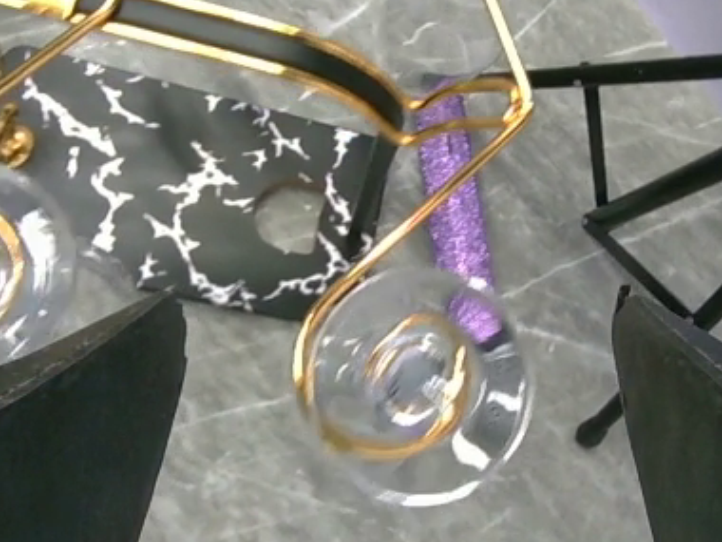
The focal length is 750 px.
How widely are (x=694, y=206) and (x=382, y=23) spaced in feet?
0.967

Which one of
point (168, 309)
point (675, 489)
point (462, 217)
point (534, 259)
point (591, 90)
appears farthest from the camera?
point (534, 259)

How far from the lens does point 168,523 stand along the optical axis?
0.489 m

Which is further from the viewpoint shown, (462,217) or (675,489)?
(462,217)

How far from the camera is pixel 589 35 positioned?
0.601m

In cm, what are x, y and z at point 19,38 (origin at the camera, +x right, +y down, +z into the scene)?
(-23.1, -15.8, 51.6)

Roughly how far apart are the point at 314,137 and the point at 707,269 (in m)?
0.334

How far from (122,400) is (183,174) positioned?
1.304 ft

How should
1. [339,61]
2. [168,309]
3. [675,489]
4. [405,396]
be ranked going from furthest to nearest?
[339,61]
[405,396]
[168,309]
[675,489]

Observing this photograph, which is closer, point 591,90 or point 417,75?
point 591,90

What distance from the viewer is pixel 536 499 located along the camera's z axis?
0.535m

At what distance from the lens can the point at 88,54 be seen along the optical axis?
1.714ft

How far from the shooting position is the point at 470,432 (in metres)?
0.234

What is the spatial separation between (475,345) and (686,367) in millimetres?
137

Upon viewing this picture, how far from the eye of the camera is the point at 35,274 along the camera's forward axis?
238 millimetres

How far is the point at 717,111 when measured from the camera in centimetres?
61.3

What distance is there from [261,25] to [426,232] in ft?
1.003

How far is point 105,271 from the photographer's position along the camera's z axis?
0.487 m

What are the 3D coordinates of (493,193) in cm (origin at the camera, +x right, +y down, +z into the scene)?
(10.1, -6.0, 56.3)

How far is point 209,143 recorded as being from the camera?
510 mm

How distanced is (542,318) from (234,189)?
0.797 ft

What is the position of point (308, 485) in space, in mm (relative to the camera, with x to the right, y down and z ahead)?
(-34, 141, 508)

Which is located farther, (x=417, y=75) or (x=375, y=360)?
(x=417, y=75)
